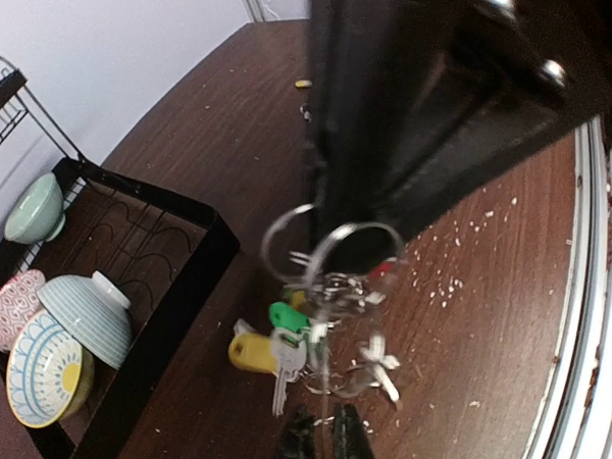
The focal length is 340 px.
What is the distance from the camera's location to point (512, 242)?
27.4cm

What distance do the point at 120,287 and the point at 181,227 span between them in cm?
9.6

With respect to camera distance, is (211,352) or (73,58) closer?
(211,352)

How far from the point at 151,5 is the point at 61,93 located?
244mm

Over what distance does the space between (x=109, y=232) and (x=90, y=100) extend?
10.88 inches

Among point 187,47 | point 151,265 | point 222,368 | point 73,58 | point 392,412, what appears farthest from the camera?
point 187,47

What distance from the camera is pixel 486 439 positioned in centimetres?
19.5

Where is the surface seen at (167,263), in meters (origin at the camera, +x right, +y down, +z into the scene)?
(-0.145, 0.035, 0.340)

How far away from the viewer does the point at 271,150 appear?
42.4 centimetres

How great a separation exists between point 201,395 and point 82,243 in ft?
0.95

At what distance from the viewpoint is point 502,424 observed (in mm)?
196

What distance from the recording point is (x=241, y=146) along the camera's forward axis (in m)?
0.45

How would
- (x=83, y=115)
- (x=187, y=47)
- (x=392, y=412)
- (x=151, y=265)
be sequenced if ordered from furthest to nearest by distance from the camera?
(x=187, y=47)
(x=83, y=115)
(x=151, y=265)
(x=392, y=412)

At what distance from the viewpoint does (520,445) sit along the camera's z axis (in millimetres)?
183

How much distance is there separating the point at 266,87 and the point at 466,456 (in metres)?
0.54

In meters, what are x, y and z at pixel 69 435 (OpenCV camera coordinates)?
(-0.248, 0.207, 0.253)

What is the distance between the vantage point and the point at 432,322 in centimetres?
25.7

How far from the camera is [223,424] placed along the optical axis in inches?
9.97

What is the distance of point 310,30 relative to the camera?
0.204 ft

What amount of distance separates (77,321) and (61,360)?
0.391 feet

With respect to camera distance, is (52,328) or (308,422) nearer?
(308,422)

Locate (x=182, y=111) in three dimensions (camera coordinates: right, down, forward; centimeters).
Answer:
(-21.9, -20.8, 55.6)

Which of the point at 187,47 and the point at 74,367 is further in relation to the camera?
the point at 187,47
